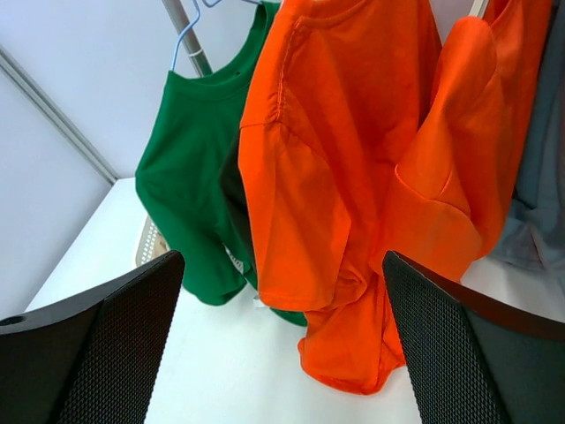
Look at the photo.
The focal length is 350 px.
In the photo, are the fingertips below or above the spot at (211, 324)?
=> above
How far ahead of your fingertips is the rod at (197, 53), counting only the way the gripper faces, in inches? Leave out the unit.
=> 13.9
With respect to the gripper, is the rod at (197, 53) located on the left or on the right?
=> left
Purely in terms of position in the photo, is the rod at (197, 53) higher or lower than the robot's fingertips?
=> higher
